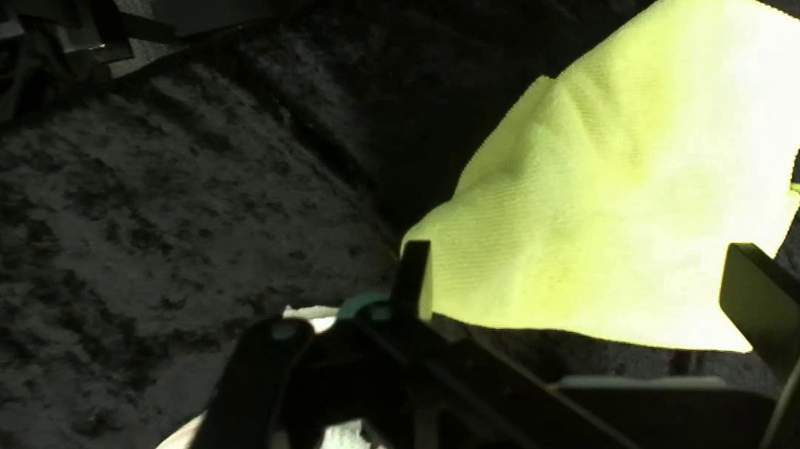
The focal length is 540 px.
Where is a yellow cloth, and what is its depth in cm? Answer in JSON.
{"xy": [630, 169], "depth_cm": 23.1}
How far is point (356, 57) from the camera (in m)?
0.24
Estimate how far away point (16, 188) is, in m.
0.23
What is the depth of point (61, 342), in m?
0.24
